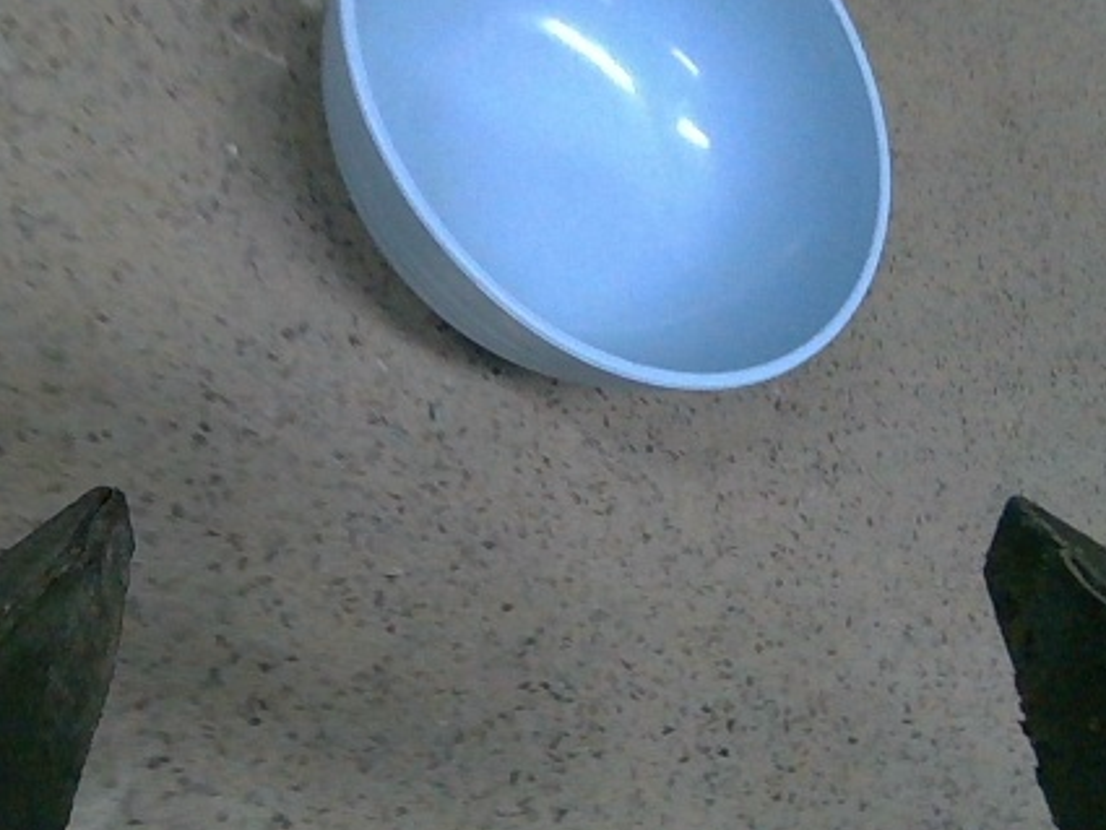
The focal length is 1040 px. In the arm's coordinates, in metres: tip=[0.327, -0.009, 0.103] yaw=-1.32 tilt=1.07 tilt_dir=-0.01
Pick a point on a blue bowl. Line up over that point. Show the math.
Blue bowl: pixel (607, 136)
Where the gripper would land: (228, 698)
Gap right in the picture ≈ 0.078 m
Gap up in the picture ≈ 0.146 m
Picture right, in the arm's axes = (cos(yaw), sin(yaw)) = (cos(-1.32), sin(-1.32)) = (0.248, -0.969)
Picture up, in the arm's axes = (-sin(yaw), cos(yaw)) = (0.969, 0.248)
Move = gap right × picture right + gap up × picture up = 0.078 × (0.248, -0.969) + 0.146 × (0.969, 0.248) = (0.161, -0.039) m
Goal = tip + move = (0.327, -0.009) + (0.161, -0.039) = (0.488, -0.048) m
Length of the move = √(0.161² + (-0.039)²) = 0.166 m
Already lined up (within 0.02 m)? 0.166 ≥ 0.02, so no
